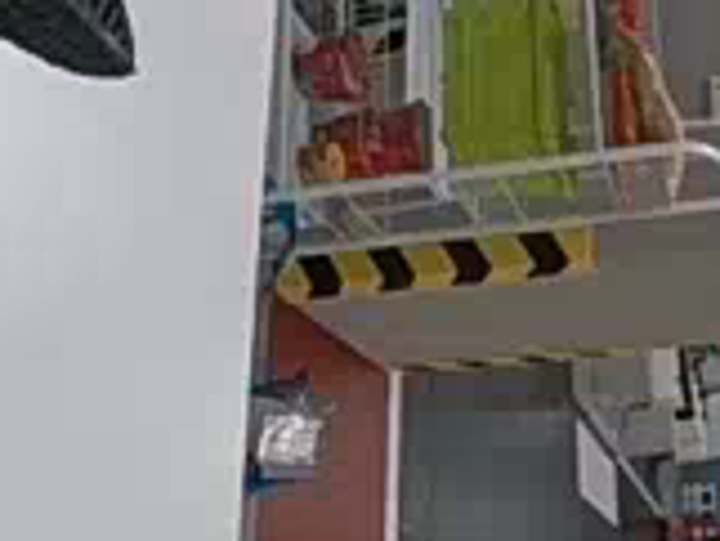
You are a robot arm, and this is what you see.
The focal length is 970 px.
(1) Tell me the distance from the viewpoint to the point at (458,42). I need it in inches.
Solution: Depth: 69.3 in.
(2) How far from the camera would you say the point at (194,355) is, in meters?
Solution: Roughly 0.560 m.
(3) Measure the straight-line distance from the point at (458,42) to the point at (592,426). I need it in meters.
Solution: Somewhere around 5.974 m.
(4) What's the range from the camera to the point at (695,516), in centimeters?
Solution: Somewhere near 1065.7 cm.
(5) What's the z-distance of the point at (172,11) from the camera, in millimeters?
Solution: Roughly 579 mm.
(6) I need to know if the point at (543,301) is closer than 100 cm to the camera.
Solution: no
